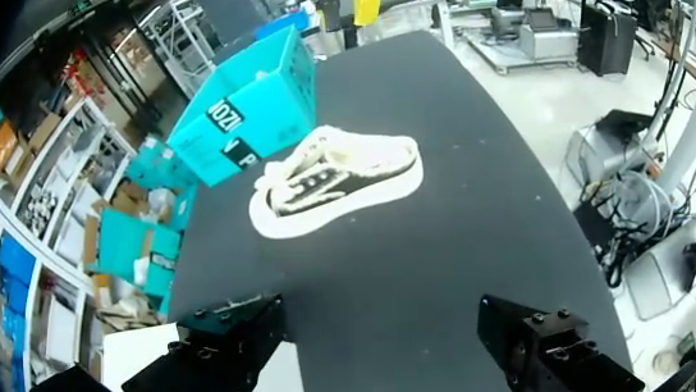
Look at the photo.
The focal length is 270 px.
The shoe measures 121 mm across.
